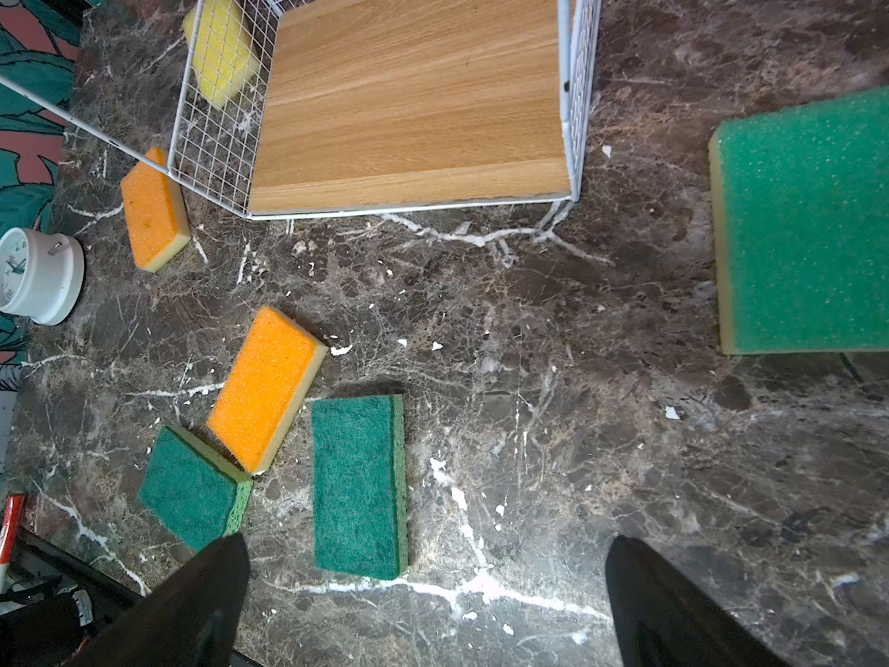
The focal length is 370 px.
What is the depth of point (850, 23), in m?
0.203
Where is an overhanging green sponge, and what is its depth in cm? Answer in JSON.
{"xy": [196, 489], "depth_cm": 33.5}
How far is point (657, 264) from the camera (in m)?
0.226
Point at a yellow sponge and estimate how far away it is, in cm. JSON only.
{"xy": [278, 362], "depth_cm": 31.3}
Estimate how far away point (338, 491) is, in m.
0.275
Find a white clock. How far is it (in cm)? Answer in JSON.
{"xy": [37, 262], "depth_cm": 45.4}
